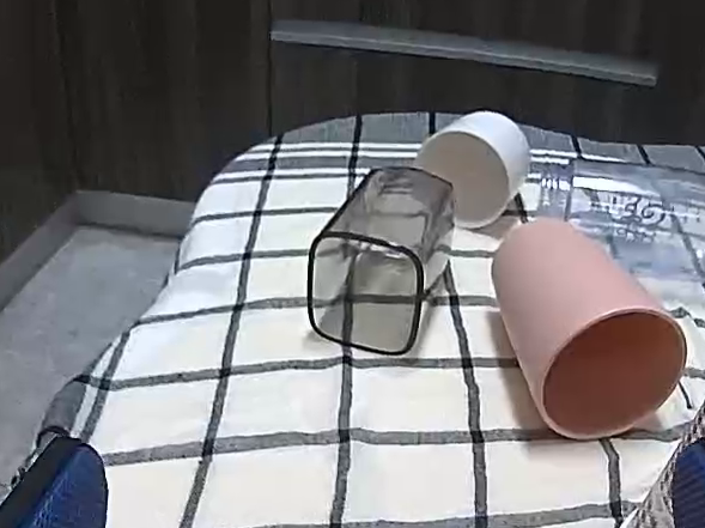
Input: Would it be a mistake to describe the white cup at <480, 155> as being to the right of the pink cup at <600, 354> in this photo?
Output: yes
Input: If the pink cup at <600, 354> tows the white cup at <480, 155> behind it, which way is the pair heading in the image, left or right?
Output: right
